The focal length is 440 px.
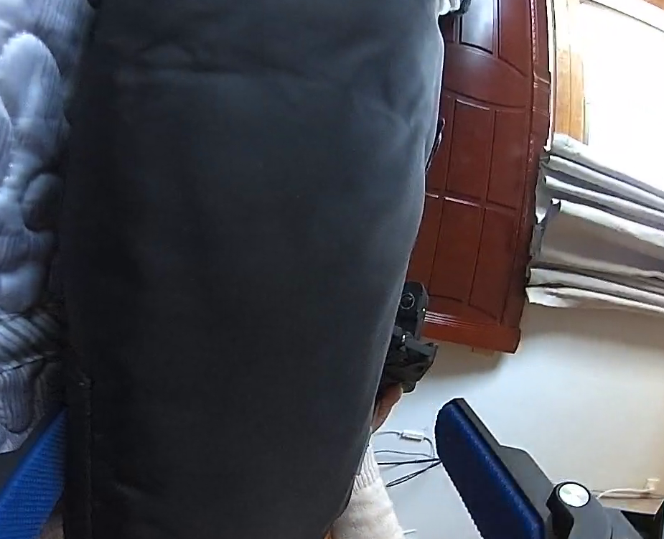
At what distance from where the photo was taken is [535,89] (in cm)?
136.4

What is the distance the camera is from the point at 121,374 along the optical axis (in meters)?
0.093

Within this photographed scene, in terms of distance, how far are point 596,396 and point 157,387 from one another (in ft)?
5.890

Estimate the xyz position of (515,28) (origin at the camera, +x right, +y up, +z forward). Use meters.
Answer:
(0.703, 0.866, 1.338)

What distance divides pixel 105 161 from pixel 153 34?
32 mm

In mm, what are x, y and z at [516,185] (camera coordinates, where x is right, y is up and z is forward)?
(623, 277, 1364)

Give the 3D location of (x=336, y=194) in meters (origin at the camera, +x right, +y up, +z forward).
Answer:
(0.001, 0.018, 0.106)

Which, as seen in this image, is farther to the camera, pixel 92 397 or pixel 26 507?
pixel 92 397

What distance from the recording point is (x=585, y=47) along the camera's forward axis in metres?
1.450

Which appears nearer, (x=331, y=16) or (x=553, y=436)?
(x=331, y=16)

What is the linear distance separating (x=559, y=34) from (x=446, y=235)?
996mm

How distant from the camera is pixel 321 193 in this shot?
0.341ft

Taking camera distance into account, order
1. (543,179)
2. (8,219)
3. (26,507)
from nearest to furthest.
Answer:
1. (26,507)
2. (8,219)
3. (543,179)

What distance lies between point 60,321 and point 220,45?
0.338 feet

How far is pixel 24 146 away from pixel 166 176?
0.134 ft

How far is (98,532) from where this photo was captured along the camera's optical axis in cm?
9.6

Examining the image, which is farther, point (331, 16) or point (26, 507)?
point (331, 16)

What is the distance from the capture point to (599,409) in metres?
1.446

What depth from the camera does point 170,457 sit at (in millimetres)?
98

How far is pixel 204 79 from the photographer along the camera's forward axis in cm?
8.8

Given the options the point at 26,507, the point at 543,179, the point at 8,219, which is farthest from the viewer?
the point at 543,179

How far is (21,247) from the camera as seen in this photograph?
0.096m

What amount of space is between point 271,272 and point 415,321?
349 millimetres
